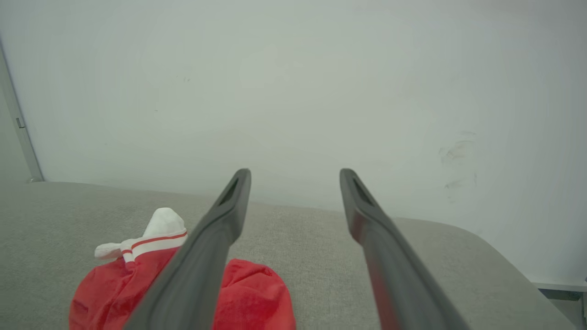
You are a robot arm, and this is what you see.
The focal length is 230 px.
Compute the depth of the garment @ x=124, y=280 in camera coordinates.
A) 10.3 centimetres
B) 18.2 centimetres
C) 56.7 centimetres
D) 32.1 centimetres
B
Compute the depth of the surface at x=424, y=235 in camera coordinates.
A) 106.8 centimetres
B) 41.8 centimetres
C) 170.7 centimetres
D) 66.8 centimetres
B
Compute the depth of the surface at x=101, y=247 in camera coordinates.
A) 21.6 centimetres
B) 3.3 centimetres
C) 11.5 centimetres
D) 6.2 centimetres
A
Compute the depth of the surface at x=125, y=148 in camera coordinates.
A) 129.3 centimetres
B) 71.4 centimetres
B
